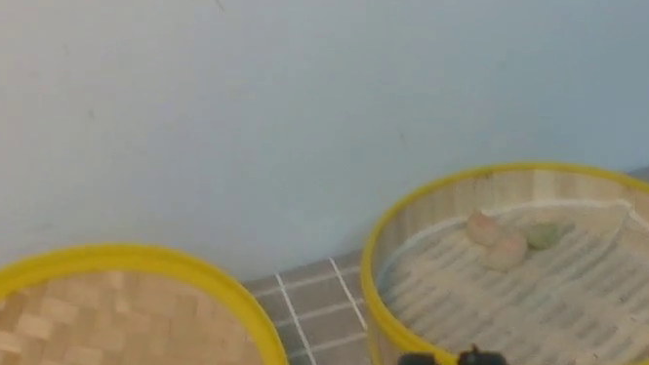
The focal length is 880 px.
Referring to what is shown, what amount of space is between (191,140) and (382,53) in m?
0.156

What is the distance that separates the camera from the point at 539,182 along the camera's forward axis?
70.4 centimetres

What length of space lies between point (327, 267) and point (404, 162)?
4.31 inches

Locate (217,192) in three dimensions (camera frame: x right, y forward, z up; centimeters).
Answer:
(-8.1, 69.1, -0.8)

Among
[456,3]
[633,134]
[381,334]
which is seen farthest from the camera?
[633,134]

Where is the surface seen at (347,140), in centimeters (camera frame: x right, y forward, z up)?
(1.9, 70.4, 3.4)

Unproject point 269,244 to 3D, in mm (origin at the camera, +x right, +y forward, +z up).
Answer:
(-44, 731, -51)

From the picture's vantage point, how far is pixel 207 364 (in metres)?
0.592

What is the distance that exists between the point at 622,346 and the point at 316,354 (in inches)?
8.67

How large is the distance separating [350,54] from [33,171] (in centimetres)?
23.7

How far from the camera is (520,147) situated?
2.510ft

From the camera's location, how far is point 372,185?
734mm

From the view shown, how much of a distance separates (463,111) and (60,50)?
0.312 m

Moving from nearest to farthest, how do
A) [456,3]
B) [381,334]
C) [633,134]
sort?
1. [381,334]
2. [456,3]
3. [633,134]

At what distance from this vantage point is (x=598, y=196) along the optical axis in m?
0.691

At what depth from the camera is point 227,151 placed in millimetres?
675

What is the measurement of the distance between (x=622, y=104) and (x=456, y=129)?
0.553 feet

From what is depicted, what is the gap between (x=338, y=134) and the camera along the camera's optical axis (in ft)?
2.287

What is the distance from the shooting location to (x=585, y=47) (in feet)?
2.404

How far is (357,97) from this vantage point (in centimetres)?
68.7

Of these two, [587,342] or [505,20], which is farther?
[505,20]

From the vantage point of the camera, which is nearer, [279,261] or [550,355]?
[550,355]

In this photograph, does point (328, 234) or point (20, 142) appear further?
point (328, 234)
